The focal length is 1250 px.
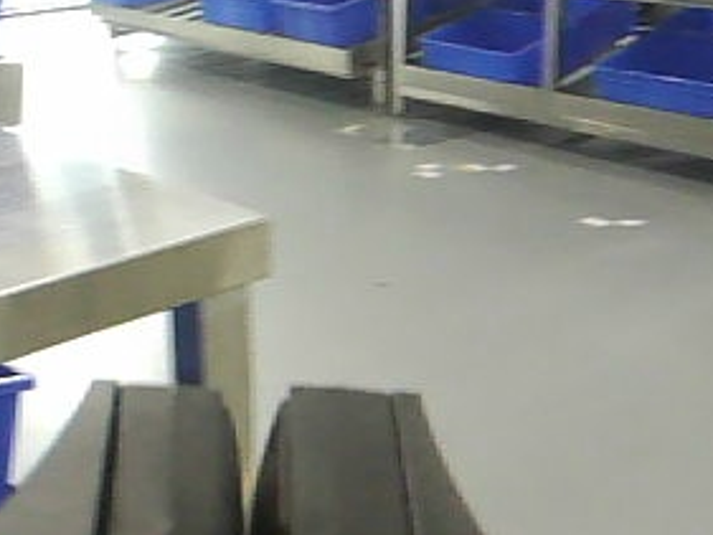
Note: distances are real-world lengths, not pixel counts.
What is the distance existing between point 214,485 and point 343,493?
0.037 feet

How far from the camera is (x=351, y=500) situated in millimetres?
99

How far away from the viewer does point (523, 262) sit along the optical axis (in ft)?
8.980

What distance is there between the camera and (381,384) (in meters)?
2.181

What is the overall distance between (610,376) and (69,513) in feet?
7.110

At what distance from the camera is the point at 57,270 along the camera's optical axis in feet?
1.880

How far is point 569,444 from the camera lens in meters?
1.984

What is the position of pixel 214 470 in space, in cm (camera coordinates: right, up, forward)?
(-1.2, -1.7, 10.6)

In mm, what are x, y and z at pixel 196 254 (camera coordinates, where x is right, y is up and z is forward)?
(-79, 6, 618)

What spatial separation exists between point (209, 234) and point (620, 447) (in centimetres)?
145.8

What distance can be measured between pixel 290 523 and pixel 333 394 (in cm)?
2.1

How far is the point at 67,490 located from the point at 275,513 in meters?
0.017

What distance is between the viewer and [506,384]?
7.147 feet

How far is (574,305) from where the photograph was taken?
2.514 m

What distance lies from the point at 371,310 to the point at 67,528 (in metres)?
2.401

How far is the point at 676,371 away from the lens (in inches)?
87.89

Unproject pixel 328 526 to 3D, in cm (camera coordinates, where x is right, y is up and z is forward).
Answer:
(-0.2, -1.9, 9.6)

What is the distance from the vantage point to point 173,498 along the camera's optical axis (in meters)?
0.100
